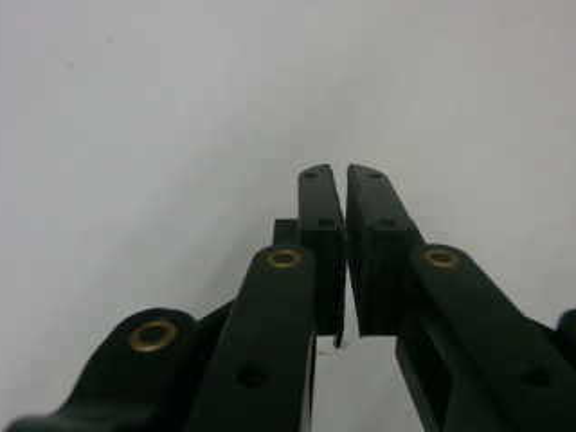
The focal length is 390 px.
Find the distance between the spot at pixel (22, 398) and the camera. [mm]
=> 138 millimeters
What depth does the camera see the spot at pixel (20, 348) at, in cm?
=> 14.3 centimeters
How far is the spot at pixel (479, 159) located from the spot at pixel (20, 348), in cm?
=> 18.5 centimeters
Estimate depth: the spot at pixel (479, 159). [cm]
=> 15.2 centimeters
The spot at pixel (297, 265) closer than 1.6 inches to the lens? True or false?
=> False
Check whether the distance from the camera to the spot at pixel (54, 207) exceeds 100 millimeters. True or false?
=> True
